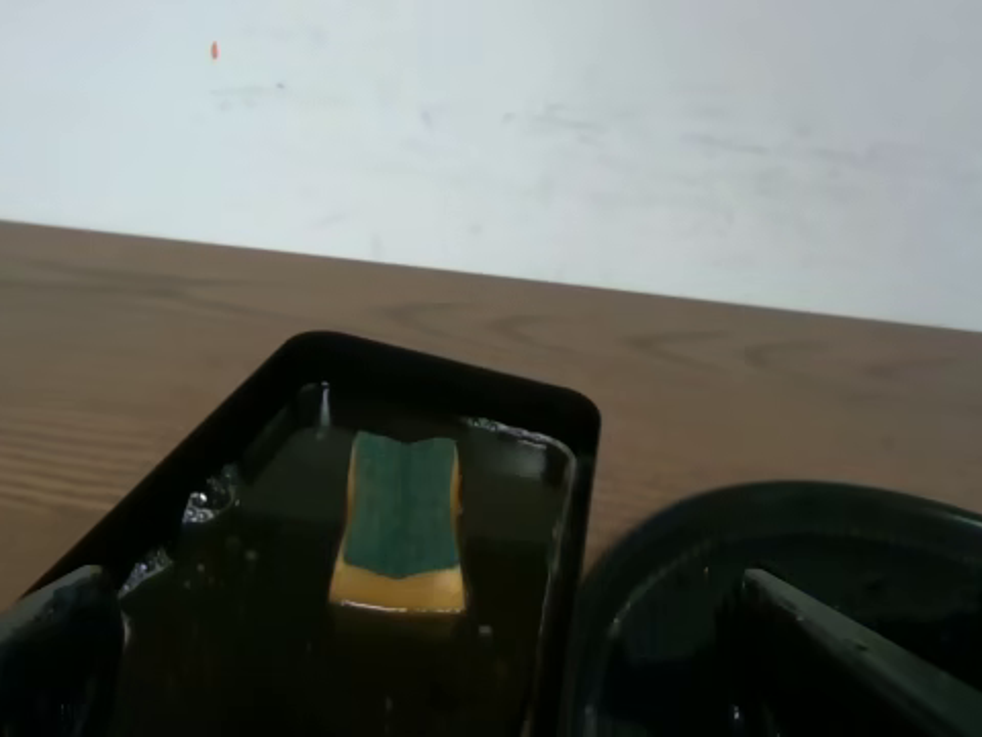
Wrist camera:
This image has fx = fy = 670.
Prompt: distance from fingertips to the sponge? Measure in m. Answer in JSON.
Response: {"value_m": 0.181}

